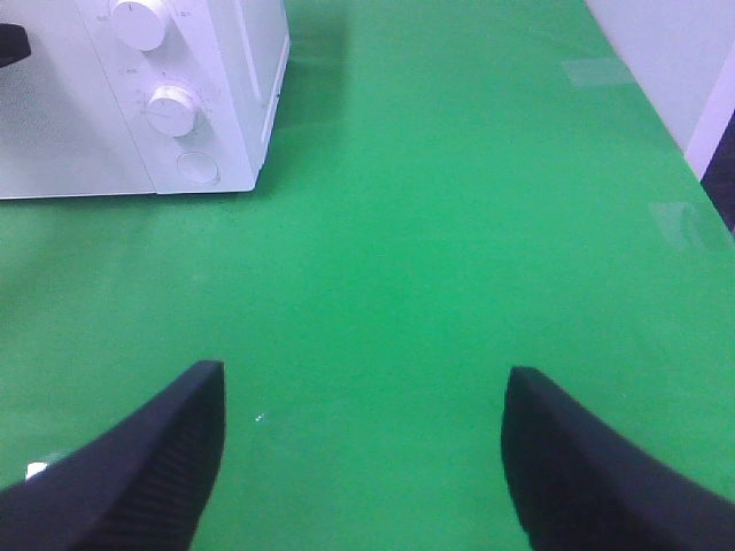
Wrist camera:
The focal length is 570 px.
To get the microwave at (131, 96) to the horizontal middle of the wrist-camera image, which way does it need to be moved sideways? Right.
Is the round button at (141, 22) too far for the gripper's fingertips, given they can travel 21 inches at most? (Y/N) N.
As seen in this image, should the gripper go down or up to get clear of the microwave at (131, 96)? Down.
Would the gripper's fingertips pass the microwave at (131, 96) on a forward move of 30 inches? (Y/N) Y.
